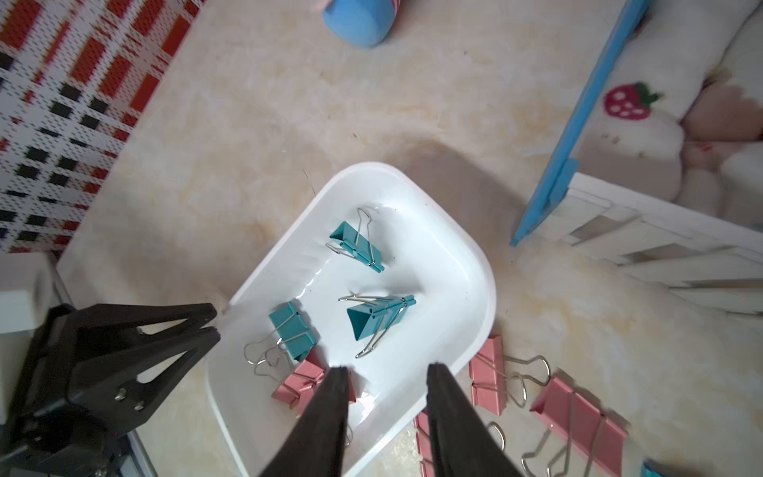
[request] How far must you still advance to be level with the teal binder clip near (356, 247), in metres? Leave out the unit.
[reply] 0.146
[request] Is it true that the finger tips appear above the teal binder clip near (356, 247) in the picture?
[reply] no
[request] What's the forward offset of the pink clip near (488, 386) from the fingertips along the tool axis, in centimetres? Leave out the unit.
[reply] 7.4
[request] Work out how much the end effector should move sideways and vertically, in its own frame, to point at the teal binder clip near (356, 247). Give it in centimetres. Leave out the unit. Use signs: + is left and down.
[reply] [+2.6, +2.8]
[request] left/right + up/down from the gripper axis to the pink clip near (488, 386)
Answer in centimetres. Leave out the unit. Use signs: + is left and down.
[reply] [-8.0, +10.1]
